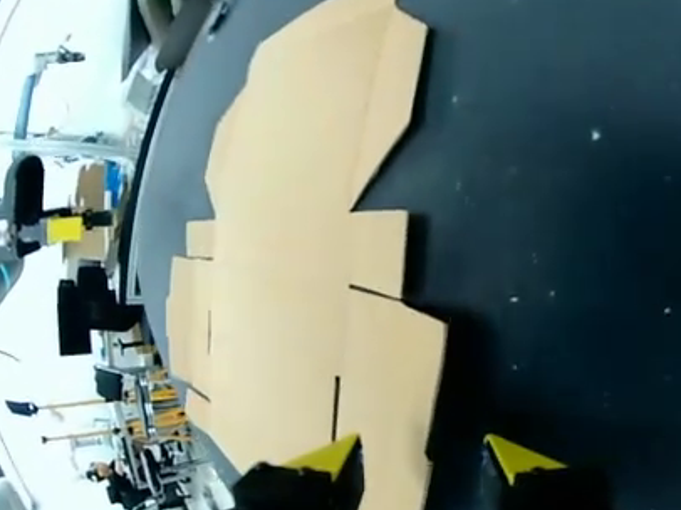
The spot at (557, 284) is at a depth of ten centimetres.
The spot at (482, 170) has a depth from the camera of thirteen centimetres.
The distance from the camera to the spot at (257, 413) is twenty-four centimetres.
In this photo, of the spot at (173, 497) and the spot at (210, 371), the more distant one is the spot at (173, 497).
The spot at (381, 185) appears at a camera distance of seventeen centimetres.
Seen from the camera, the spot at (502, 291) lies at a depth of twelve centimetres.
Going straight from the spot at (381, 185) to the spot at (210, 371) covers twenty-five centimetres.
